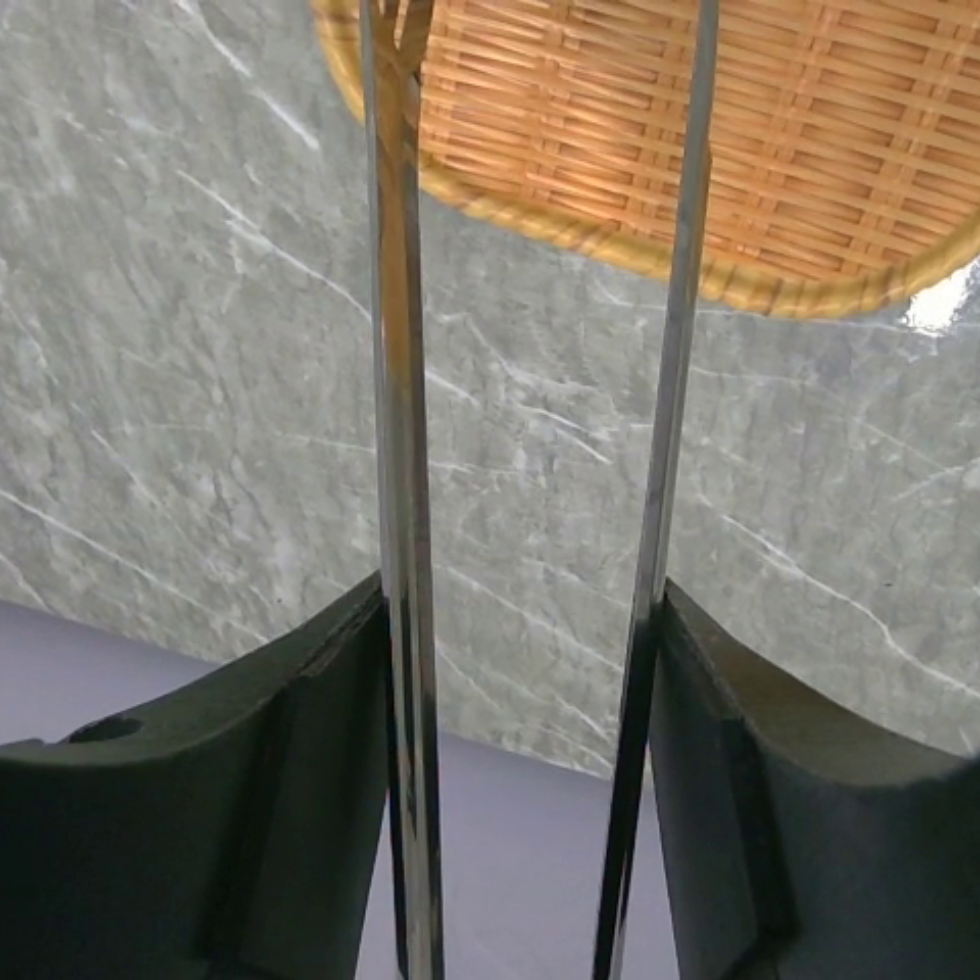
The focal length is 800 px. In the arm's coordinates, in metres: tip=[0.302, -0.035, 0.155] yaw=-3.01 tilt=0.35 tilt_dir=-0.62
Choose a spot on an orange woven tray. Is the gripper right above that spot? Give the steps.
Orange woven tray: at (868, 164)
Going straight down, the gripper lands at: (661, 291)
Gap right in the image ≈ 0.054 m
Gap up in the image ≈ 0.048 m
Image right, in the arm's axes = (cos(yaw), sin(yaw)) = (cos(-3.01), sin(-3.01)) = (-0.991, -0.131)
Image up, in the arm's axes = (-sin(yaw), cos(yaw)) = (0.131, -0.991)
Move = gap right * image right + gap up * image up = 0.054 * (-0.991, -0.131) + 0.048 * (0.131, -0.991) = (-0.047, -0.055) m
Goal = tip + move = (0.302, -0.035) + (-0.047, -0.055) = (0.255, -0.090) m
Distance to move = sqrt((-0.047)^2 + (-0.055)^2) = 0.072 m
Lined up (within 0.02 m)? 0.072 >= 0.02, so no
